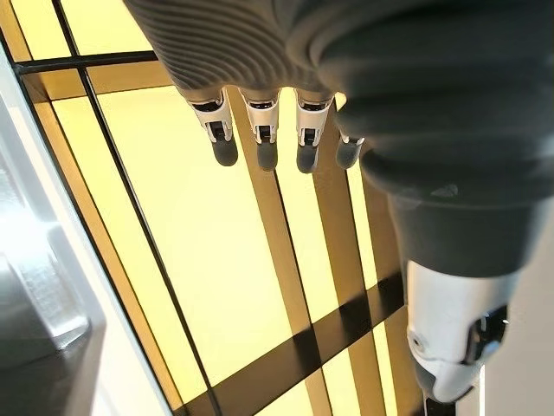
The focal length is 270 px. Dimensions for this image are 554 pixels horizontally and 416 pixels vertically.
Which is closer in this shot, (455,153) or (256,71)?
(455,153)

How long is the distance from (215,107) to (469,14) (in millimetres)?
105

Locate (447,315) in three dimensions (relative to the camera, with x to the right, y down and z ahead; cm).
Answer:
(4.3, 2.4, 7.0)

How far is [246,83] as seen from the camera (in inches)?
3.64

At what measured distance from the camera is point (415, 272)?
75 millimetres

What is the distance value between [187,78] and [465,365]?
0.402ft

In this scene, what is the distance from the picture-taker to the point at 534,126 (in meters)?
0.051

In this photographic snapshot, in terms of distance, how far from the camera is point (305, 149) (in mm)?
175

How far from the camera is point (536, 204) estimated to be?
56mm

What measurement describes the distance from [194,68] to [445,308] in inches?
4.02

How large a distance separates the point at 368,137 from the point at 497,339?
64 mm

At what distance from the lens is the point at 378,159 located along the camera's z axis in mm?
66

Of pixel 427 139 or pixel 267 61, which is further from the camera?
pixel 267 61

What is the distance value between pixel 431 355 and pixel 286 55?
0.093m

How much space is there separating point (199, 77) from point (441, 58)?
0.074 m

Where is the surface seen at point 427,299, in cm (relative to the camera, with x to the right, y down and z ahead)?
(3.9, 2.1, 7.4)

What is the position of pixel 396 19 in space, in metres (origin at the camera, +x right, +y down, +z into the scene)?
(0.022, -0.039, 0.051)

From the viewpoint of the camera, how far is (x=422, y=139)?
56 millimetres

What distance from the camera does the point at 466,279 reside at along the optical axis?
65mm

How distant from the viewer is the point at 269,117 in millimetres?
150
